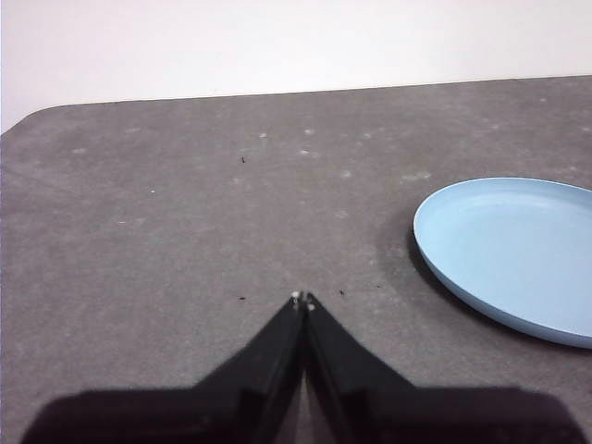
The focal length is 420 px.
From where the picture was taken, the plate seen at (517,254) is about 0.33 m away.
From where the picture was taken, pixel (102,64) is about 0.67 m away.
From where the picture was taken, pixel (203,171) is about 0.48 m away.
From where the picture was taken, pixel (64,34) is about 0.65 m away.
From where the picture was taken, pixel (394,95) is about 0.71 m away.
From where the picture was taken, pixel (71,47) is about 0.66 m away.
